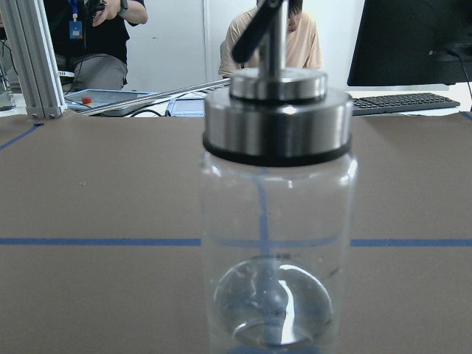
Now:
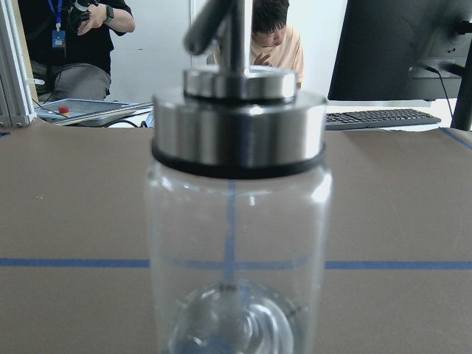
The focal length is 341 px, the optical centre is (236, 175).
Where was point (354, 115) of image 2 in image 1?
[372, 100]
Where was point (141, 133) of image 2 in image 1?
[167, 122]
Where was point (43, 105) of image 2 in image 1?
[66, 96]
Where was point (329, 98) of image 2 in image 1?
[348, 84]
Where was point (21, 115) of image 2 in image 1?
[53, 107]
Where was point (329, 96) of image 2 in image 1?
[348, 83]
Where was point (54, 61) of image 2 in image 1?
[73, 52]
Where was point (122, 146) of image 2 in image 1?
[150, 135]
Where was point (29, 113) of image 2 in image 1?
[60, 105]
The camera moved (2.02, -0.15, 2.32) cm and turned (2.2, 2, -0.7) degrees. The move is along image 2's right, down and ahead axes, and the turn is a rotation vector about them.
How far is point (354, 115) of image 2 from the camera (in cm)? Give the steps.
Same point in image 1: (372, 100)
Lens distortion: small
Without the rotation = (372, 100) rotated by (-2.2, -2, 0.7) degrees = (358, 116)
Disparity in x = 358 − 354 = 4 px, too small to triangulate
Estimated depth ≈ 112.6 cm
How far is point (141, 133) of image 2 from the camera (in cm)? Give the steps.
Same point in image 1: (167, 122)
Lens distortion: small
Without the rotation = (167, 122) rotated by (-2.2, -2, 0.7) degrees = (155, 134)
Disparity in x = 155 − 141 = 14 px
Pixels from centre = 155 − 236 = -81 px
Depth = (focal length × move right − pixels from centre × move ahead) / disparity = (341 × 2.02 − (-81) × 2.32) / 14 = (688.82 − (-187.92)) / 14 = 876.74 / 14 = 62.6 cm
